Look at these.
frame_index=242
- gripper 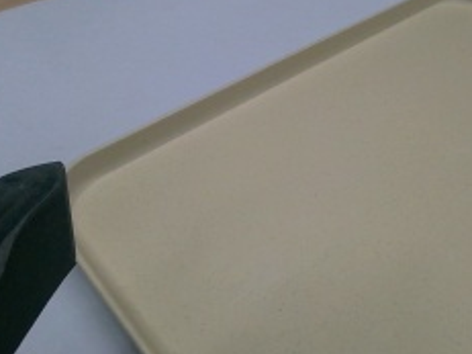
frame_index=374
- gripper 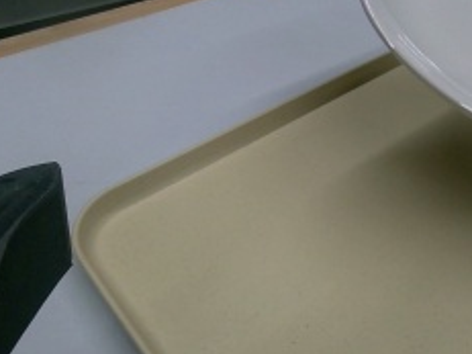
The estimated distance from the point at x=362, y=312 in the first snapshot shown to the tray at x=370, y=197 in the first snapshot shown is 6.3 cm.
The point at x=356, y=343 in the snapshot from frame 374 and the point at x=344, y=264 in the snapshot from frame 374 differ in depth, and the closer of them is the point at x=356, y=343 in the snapshot from frame 374.
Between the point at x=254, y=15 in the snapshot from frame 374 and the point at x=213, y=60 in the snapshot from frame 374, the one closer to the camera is the point at x=213, y=60 in the snapshot from frame 374.
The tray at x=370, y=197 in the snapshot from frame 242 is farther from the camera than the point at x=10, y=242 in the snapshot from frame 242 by 15.2 cm.
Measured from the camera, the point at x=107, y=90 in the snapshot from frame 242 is 29.4 cm away.
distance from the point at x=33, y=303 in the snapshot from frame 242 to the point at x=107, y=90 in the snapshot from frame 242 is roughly 23.8 cm
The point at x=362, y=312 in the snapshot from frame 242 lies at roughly 17.8 cm from the camera.
